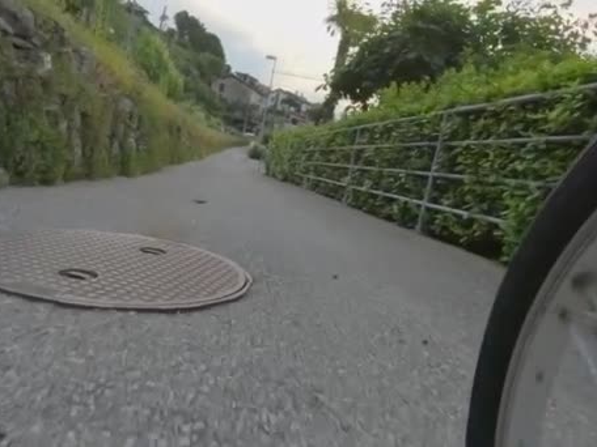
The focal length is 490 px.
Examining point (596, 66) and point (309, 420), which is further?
point (596, 66)

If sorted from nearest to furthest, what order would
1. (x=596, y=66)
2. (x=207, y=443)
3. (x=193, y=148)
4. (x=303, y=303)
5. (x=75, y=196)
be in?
(x=207, y=443)
(x=303, y=303)
(x=596, y=66)
(x=75, y=196)
(x=193, y=148)

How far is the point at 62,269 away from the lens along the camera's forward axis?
6.85 ft

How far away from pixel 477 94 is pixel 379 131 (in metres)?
2.22

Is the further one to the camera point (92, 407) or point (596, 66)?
point (596, 66)

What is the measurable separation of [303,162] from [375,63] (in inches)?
108

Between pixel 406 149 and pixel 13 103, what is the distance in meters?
3.96

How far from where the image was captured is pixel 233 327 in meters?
1.82

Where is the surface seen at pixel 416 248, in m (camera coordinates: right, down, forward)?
(1.00, 0.22, 4.09)

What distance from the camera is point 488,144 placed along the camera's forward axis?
12.8ft

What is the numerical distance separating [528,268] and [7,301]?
1.70 meters

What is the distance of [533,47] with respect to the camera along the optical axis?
766 centimetres

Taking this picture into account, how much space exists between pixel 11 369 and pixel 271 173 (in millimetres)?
14723

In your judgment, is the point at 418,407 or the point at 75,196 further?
the point at 75,196

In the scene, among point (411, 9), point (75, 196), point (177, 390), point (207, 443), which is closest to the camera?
point (207, 443)

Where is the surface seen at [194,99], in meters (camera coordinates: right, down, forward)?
(-7.64, -9.10, 35.80)

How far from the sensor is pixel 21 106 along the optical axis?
4402 mm

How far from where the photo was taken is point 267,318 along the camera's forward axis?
6.45 feet

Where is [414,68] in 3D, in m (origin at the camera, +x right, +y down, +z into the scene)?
(2.41, -3.22, 10.05)

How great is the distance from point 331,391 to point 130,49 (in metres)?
13.7

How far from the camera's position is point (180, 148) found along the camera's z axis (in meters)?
13.8

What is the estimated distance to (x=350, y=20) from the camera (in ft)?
53.4

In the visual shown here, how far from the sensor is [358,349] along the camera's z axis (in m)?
1.77
